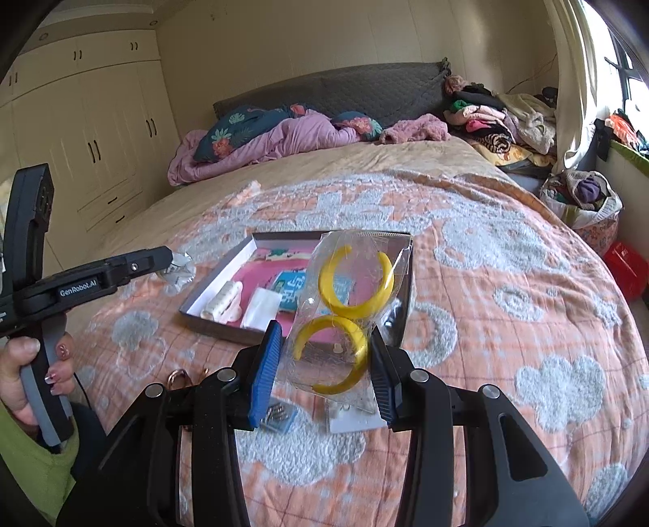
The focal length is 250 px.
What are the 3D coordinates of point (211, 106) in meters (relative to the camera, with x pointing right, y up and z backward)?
(-1.178, 1.700, -2.060)

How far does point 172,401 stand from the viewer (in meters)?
0.06

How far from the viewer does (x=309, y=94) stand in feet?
5.59

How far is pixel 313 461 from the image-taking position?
0.571ft

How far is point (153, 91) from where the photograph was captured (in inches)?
70.59

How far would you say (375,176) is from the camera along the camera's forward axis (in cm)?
74.8

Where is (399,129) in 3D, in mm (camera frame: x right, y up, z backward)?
(451, 807, -1259)

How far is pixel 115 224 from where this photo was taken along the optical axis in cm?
172.2

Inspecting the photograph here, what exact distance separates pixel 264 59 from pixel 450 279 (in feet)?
8.26

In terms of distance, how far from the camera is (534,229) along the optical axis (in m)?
0.36

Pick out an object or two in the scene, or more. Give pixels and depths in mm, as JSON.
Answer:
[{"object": "bedspread", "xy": [507, 284], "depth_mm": 282}]

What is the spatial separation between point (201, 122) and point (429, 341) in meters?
2.95

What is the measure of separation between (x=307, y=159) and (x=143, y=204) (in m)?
1.94

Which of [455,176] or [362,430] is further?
[455,176]

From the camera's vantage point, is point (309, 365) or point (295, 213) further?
point (295, 213)

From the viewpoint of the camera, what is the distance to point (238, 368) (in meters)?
0.08

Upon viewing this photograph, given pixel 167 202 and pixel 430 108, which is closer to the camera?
pixel 167 202

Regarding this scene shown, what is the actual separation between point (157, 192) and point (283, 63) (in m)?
1.84
